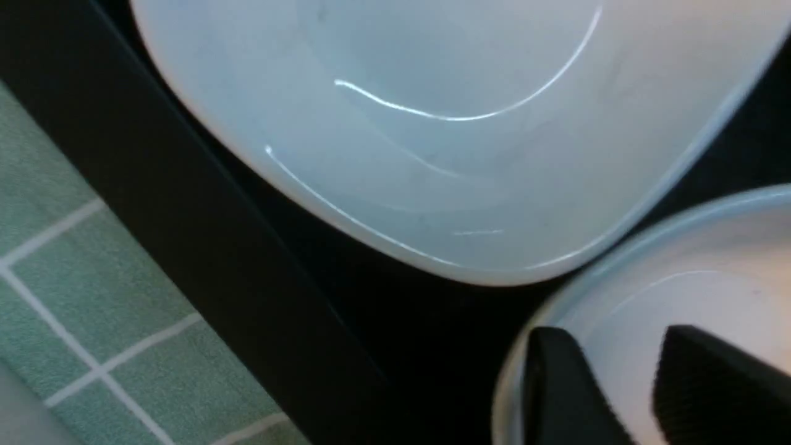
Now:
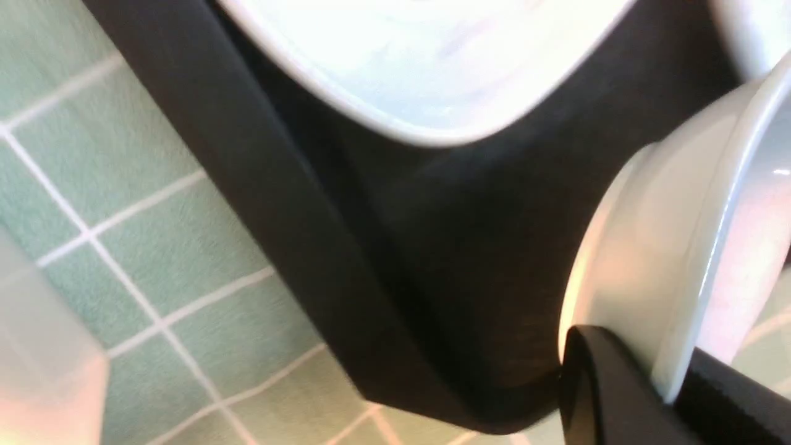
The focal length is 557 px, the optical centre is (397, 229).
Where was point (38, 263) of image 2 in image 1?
[46, 402]
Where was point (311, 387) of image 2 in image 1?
out of view
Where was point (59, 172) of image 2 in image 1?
[63, 308]
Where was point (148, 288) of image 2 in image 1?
[166, 427]
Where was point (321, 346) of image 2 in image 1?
out of view
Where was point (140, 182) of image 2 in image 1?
[152, 317]
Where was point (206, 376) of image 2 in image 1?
out of view
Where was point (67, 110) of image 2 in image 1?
[66, 244]
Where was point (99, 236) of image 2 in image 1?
[110, 374]
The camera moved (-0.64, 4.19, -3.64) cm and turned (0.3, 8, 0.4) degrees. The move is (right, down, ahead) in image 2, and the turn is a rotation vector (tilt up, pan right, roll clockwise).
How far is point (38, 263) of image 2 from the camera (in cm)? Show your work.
In image 1: (46, 402)
Lens distortion: small
Without the rotation = (46, 402) rotated by (-0.3, -8, -0.4) degrees = (-73, 427)
Disparity in y = 427 - 263 = 164 px
Pixels from centre = 427 - 229 = 198 px
Depth = (focal length * move down - pixels from centre * move ahead) / disparity = (557 * 4.19 - 198 * (-3.64)) / 164 = (2333.83 - (-720.72)) / 164 = 3054.55 / 164 = 18.6 cm
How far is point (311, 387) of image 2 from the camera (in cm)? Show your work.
In image 1: out of view, so can't triangulate
Estimated depth ≈ 22.7 cm
